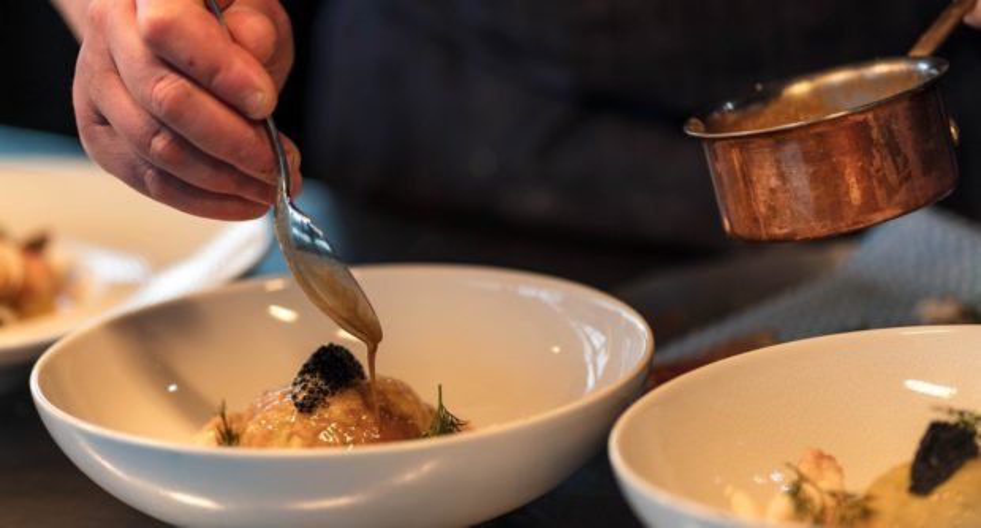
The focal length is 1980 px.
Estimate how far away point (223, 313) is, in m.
0.83
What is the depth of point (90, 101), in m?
0.76
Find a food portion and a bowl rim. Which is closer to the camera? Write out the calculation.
Food portion: at (333, 410), depth ≈ 72.6 cm
Bowl rim: at (367, 448), depth ≈ 62.6 cm
Depths: 62.6 < 72.6
Closer: bowl rim
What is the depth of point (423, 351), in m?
0.84
